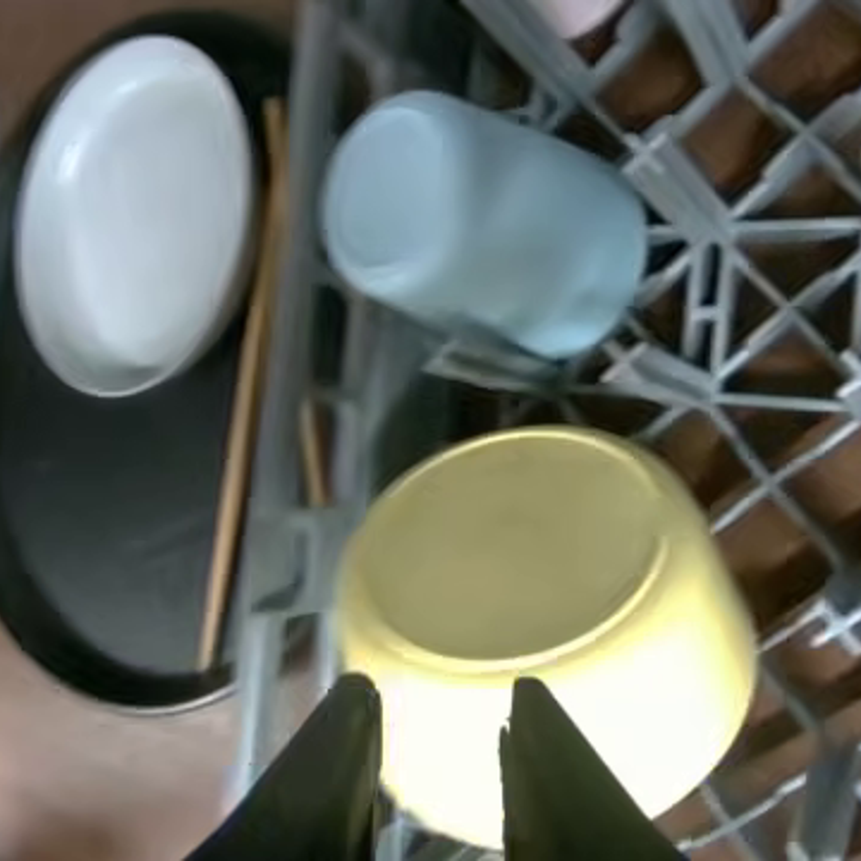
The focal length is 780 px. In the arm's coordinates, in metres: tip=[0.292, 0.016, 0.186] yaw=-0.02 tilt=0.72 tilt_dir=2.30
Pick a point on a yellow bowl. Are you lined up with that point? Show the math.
Yellow bowl: pixel (539, 608)
Where the gripper would land if it went straight down: (654, 607)
Error right in the image ≈ -0.027 m
Error up in the image ≈ -0.002 m
Image right, in the arm's axes = (cos(yaw), sin(yaw)) = (cos(-0.02), sin(-0.02)) = (1.000, -0.020)
Image up, in the arm's axes = (-sin(yaw), cos(yaw)) = (0.020, 1.000)
Move = error right * image right + error up * image up = -0.027 * (1.000, -0.020) + (-0.002) * (0.020, 1.000) = (-0.027, -0.001) m
Target = tip + move = (0.292, 0.016) + (-0.027, -0.001) = (0.265, 0.015) m
Distance to move = sqrt((-0.027)^2 + (-0.001)^2) = 0.027 m
Lined up (within 0.02 m)? 0.027 >= 0.02, so no
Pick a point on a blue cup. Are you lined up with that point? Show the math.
Blue cup: pixel (479, 221)
Where the gripper would land if it went straight down: (654, 607)
Error right in the image ≈ -0.045 m
Error up in the image ≈ 0.098 m
Image right, in the arm's axes = (cos(yaw), sin(yaw)) = (cos(-0.02), sin(-0.02)) = (1.000, -0.020)
Image up, in the arm's axes = (-sin(yaw), cos(yaw)) = (0.020, 1.000)
Move = error right * image right + error up * image up = -0.045 * (1.000, -0.020) + 0.098 * (0.020, 1.000) = (-0.043, 0.099) m
Target = tip + move = (0.292, 0.016) + (-0.043, 0.099) = (0.249, 0.115) m
Distance to move = sqrt((-0.043)^2 + 0.099^2) = 0.108 m
Lined up (within 0.02 m)? 0.108 >= 0.02, so no
